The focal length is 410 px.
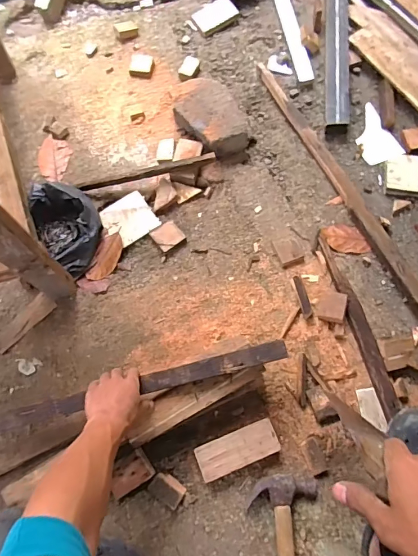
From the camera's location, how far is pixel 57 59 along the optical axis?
3.674 ft

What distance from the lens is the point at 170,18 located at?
1.163 metres

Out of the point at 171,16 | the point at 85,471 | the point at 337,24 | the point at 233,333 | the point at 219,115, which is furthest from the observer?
the point at 171,16

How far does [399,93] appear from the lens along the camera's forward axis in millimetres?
993

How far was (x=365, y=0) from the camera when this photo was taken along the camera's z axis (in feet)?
3.644

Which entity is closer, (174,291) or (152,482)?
(152,482)

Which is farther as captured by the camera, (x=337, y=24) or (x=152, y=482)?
(x=337, y=24)

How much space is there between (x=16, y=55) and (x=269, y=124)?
729mm

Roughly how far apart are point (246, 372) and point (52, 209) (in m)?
0.563

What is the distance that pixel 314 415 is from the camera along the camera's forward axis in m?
0.777

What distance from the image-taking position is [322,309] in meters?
0.816

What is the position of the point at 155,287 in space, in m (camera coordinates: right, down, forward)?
(-0.117, 0.020, 0.885)

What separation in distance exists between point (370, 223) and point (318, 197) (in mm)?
137

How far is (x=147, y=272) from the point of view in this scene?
91.2 cm

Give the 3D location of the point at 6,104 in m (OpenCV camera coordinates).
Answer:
(-0.530, -0.453, 1.063)

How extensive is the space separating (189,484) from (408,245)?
2.192ft

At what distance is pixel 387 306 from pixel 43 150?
0.877 metres

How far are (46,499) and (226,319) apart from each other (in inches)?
21.42

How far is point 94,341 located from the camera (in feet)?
2.766

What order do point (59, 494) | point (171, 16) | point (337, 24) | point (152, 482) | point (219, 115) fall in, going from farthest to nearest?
point (171, 16) → point (337, 24) → point (219, 115) → point (152, 482) → point (59, 494)

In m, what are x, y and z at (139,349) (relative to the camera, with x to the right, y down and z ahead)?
(-0.143, 0.147, 0.837)

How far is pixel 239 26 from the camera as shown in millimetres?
1143

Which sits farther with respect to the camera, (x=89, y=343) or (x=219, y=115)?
(x=219, y=115)
